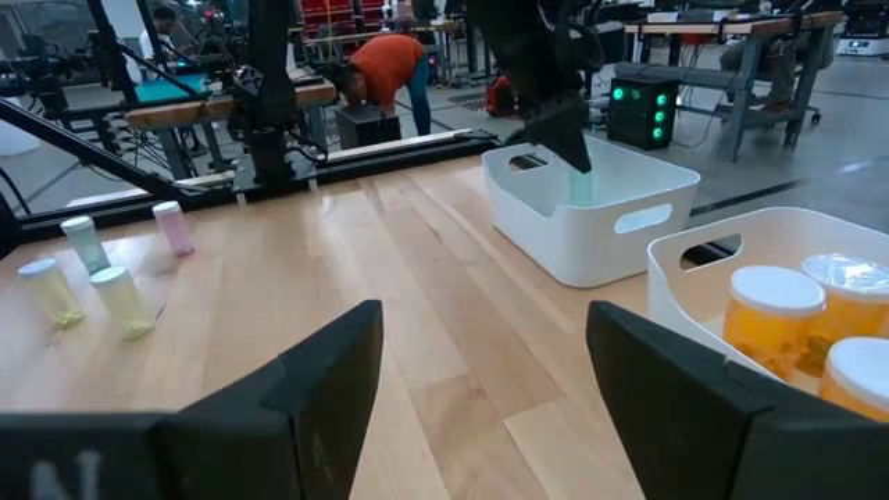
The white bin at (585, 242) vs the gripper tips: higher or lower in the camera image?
higher
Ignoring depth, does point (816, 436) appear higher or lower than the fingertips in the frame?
lower
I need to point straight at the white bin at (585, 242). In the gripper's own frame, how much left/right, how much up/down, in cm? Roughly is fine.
right by 11 cm; down by 7 cm
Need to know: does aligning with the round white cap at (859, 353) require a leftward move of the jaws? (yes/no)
no
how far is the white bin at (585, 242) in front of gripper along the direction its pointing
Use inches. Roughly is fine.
10 in
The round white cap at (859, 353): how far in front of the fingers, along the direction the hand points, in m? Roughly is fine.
0.09 m
